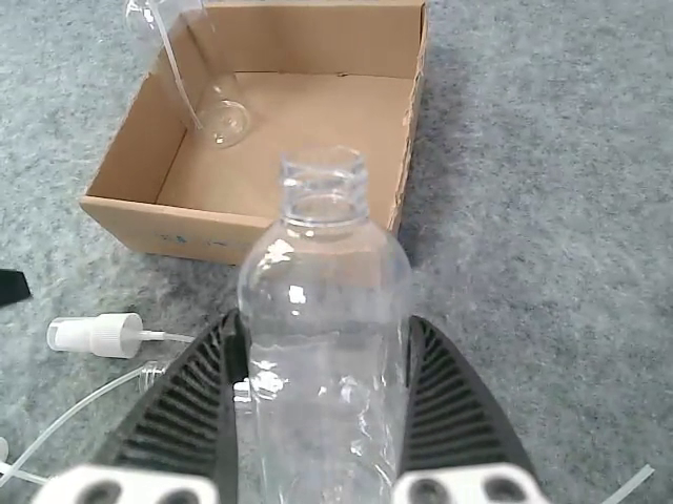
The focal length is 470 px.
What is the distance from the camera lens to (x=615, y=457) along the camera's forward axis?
0.638 feet

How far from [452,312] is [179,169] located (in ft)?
0.631

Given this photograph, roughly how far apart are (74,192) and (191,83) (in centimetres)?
10.6

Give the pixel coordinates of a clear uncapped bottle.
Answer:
[321,242]

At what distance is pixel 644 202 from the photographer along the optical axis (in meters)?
0.241

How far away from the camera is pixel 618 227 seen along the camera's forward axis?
237 mm

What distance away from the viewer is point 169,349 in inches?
9.81

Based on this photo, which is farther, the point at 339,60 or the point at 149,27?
the point at 339,60

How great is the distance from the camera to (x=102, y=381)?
0.248 metres

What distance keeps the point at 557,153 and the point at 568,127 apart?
20 mm

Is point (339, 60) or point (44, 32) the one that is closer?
point (339, 60)

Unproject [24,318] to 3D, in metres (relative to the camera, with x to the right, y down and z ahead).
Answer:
(-0.185, 0.038, 0.274)

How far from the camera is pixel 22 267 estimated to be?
0.291 metres

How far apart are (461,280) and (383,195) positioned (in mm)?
66

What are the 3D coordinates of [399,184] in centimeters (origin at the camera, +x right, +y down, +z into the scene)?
(2.4, -3.1, 21.3)

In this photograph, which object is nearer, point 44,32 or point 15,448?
point 15,448

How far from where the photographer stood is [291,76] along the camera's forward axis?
1.066 ft

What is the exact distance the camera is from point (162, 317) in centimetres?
25.9

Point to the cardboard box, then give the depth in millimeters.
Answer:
[169,236], 247 millimeters
